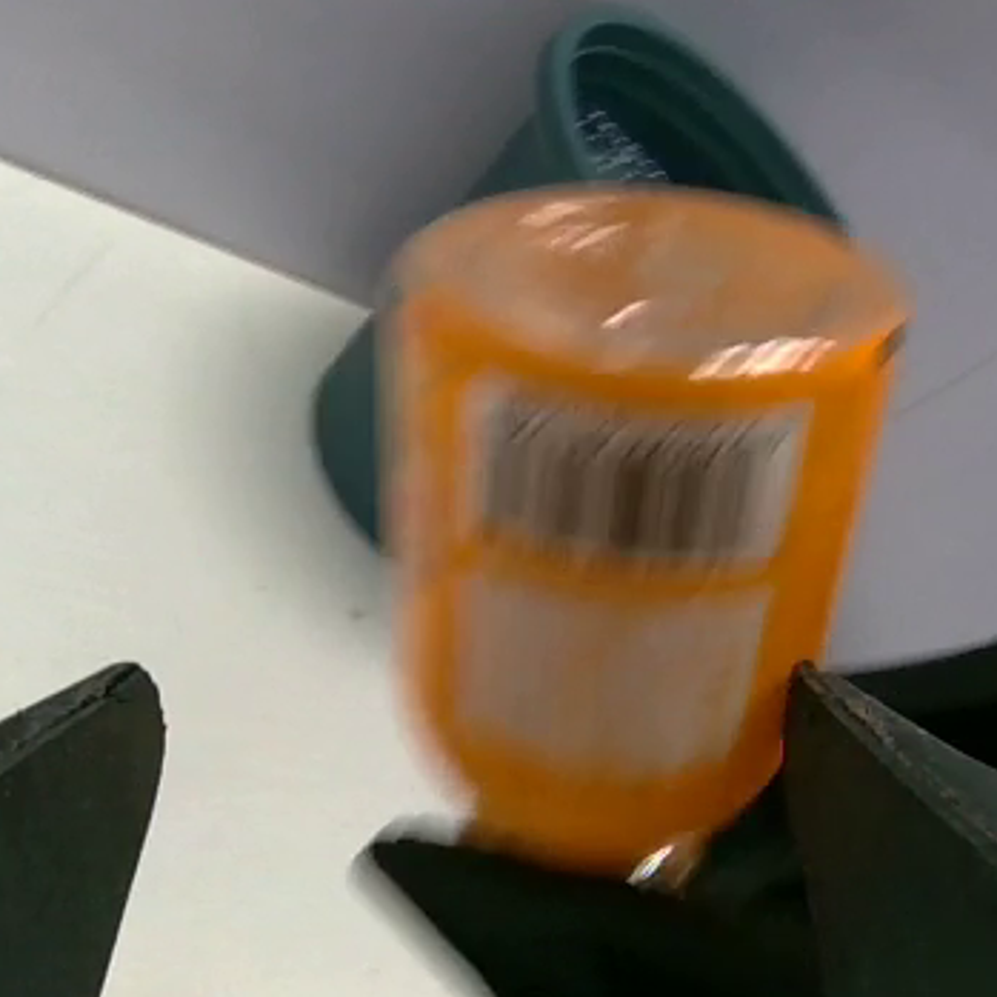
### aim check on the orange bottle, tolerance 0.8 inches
No.

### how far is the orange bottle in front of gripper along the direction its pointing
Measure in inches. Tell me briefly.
Around 0.5 inches to go.

